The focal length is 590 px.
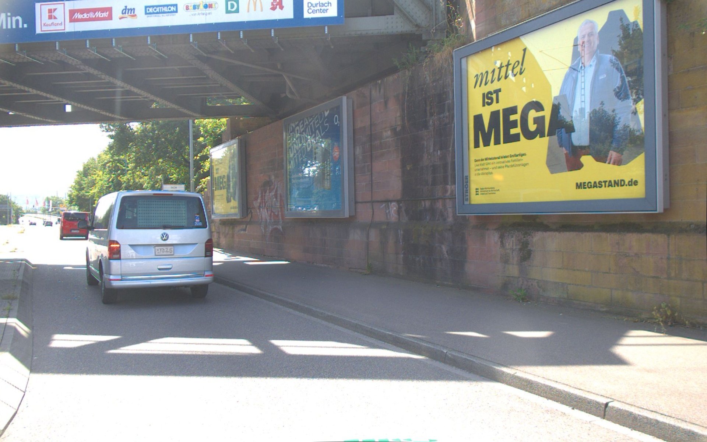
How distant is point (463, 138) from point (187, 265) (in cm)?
519

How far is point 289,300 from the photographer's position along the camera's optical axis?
1018 cm

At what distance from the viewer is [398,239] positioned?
41.6ft

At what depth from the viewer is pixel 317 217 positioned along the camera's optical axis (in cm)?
1557

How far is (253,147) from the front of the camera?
20.4 meters

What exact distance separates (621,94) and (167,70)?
12562 mm

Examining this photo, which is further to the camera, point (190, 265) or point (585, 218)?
point (190, 265)

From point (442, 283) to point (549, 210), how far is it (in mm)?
3170

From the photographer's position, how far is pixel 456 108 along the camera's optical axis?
10.6 meters

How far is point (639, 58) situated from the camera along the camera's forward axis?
25.7ft

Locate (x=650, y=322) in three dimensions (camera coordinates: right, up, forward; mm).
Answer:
(3700, -1263, 7541)

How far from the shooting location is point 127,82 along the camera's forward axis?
1776 cm

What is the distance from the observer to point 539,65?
8.98 m

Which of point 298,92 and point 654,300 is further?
point 298,92

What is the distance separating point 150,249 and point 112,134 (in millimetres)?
38477

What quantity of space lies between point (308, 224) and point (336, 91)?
3837 millimetres

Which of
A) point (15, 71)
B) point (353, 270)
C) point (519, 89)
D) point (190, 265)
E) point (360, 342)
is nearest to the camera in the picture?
point (360, 342)

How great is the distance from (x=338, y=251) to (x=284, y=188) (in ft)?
10.9

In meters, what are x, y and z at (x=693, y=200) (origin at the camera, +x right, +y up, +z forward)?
(4.06, 0.20, 7.21)

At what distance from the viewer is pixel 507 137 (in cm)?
955

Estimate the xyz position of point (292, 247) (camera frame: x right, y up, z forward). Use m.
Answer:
(-1.96, -0.85, 17.48)

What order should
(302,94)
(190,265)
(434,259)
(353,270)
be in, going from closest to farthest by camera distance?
(190,265) < (434,259) < (353,270) < (302,94)

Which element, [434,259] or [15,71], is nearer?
[434,259]
